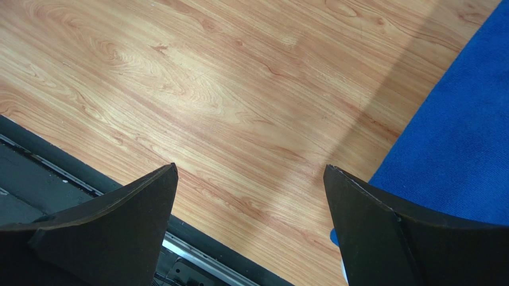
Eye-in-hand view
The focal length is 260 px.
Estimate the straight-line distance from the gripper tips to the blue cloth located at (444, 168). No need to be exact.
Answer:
168 mm
